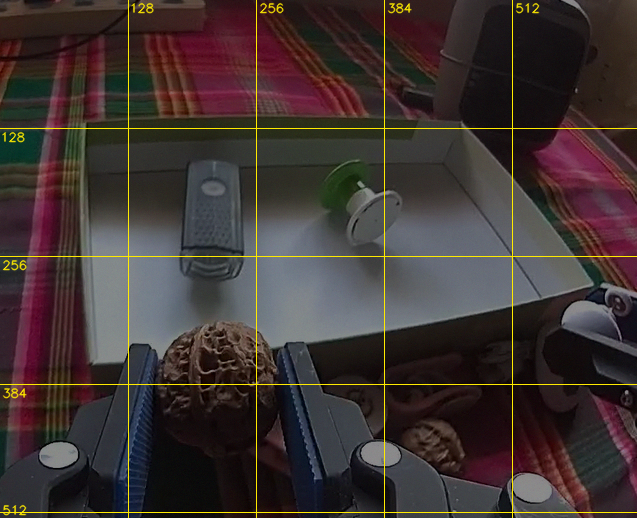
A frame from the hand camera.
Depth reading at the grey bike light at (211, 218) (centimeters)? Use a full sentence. Measured from the camera, the grey bike light at (211, 218) is 21.8 cm away.
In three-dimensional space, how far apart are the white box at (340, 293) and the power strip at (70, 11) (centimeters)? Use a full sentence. The distance of the white box at (340, 293) from the power strip at (70, 11) is about 33.8 cm.
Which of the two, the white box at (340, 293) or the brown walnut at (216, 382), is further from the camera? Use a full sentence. Seen from the camera, of the white box at (340, 293) and the brown walnut at (216, 382) the further one is the white box.
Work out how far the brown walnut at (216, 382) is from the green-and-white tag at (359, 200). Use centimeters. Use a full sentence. The 3D distance between the brown walnut at (216, 382) and the green-and-white tag at (359, 200) comes to 16.6 cm.
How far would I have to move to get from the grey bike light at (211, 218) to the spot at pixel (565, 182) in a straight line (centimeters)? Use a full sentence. The estimated distance from the spot at pixel (565, 182) to the grey bike light at (211, 218) is 30.0 cm.
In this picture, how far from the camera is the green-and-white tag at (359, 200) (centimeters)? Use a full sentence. The z-distance from the camera to the green-and-white tag at (359, 200) is 25.2 cm.
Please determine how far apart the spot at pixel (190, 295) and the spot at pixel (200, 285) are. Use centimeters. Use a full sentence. A straight line from the spot at pixel (190, 295) to the spot at pixel (200, 285) would be 0.8 cm long.
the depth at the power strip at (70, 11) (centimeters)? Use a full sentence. The power strip at (70, 11) lies at roughly 35.8 cm from the camera.
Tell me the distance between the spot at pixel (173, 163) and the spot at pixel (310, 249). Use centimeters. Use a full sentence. The direct distance between the spot at pixel (173, 163) and the spot at pixel (310, 249) works out to 8.9 cm.
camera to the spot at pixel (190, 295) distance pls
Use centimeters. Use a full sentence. Along the camera's viewing axis, the spot at pixel (190, 295) is 21.3 cm out.
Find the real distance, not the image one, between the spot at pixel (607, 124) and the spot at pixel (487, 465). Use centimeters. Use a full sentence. The segment joining the spot at pixel (607, 124) and the spot at pixel (487, 465) has a length of 76.3 cm.
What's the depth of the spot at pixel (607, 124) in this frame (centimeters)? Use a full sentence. The distance between the lens and the spot at pixel (607, 124) is 74.5 cm.
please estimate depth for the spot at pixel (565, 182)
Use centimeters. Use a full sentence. The distance between the camera and the spot at pixel (565, 182) comes out to 37.7 cm.
